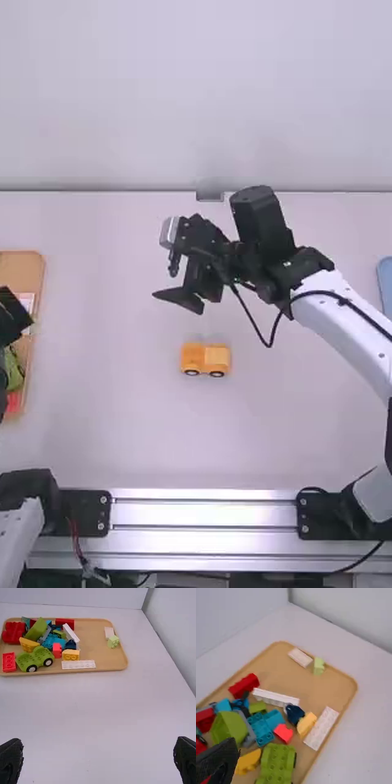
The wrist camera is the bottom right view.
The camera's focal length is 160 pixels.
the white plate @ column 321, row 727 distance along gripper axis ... 19.6 cm.
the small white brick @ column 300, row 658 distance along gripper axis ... 35.5 cm.
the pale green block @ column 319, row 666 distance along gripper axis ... 31.9 cm.
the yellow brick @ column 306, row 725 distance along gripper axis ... 18.2 cm.
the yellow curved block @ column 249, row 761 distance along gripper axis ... 11.7 cm.
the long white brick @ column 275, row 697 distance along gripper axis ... 21.8 cm.
